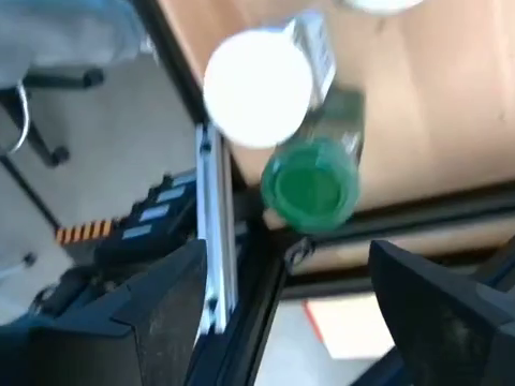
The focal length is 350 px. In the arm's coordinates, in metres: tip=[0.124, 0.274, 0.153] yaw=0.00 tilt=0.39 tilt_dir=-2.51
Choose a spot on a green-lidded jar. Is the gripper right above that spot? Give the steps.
Green-lidded jar: at (309, 181)
Where the gripper would land: (322, 168)
Gap right in the image: about -0.005 m
Gap up in the image: about -0.007 m
Image right, in the arm's axes = (cos(yaw), sin(yaw)) = (cos(0.00), sin(0.00)) = (1.000, 0.000)
Image up, in the arm's axes = (-sin(yaw), cos(yaw)) = (0.000, 1.000)
Move = gap right * image right + gap up * image up = -0.005 * (1.000, 0.000) + (-0.007) * (0.000, 1.000) = (-0.005, -0.007) m
Goal = tip + move = (0.124, 0.274) + (-0.005, -0.007) = (0.119, 0.267) m
Distance to move = sqrt((-0.005)^2 + (-0.007)^2) = 0.009 m
Lined up (within 0.02 m)? 0.009 < 0.02, so yes
